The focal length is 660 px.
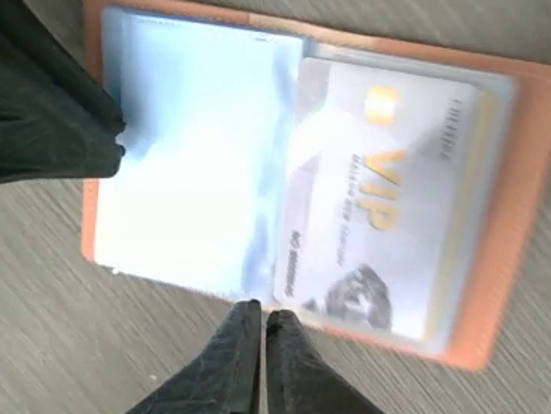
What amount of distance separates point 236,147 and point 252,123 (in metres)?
0.010

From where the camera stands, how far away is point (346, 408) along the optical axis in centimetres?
8.5

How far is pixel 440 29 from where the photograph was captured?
0.197 m

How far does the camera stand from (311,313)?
22.7cm

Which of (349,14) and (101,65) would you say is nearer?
(349,14)

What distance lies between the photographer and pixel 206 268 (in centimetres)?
23.5

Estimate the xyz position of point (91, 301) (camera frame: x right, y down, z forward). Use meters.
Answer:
(-0.078, 0.040, 0.274)

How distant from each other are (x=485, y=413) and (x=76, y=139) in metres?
0.168

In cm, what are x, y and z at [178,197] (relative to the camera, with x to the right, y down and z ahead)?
(-3.4, -0.3, 23.0)

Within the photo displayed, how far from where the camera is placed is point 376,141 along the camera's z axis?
0.200m

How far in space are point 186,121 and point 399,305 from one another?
3.68 inches

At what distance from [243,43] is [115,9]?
0.166 feet

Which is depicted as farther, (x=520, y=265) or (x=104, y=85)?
(x=104, y=85)

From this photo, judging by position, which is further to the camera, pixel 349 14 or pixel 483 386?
pixel 483 386

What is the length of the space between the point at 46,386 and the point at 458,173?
0.701 ft

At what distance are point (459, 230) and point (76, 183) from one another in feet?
0.483

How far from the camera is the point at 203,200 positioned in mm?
227

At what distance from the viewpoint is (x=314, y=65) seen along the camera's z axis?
20.1 centimetres

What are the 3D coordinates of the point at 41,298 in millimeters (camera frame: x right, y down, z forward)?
(-102, 40, 283)

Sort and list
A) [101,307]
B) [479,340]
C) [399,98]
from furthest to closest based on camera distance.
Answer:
[101,307]
[479,340]
[399,98]

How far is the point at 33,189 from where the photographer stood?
26.6 cm

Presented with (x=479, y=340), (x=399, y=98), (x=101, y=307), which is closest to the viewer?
(x=399, y=98)

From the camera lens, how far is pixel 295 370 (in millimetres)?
100
